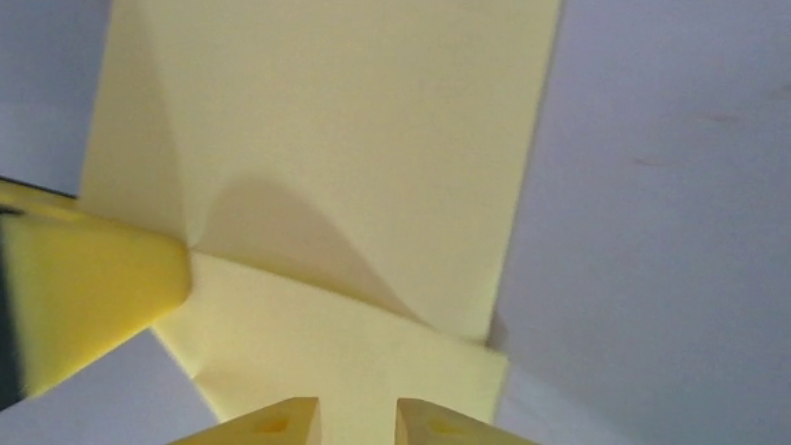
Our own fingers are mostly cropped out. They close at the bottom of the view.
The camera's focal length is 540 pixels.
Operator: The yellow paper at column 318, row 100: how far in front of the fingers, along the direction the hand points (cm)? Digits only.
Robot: 5.5
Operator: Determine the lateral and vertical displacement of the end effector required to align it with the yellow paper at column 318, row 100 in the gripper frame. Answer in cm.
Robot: 0.9 to the left, 4.4 up
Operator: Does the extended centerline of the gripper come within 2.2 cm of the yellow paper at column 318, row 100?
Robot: No.
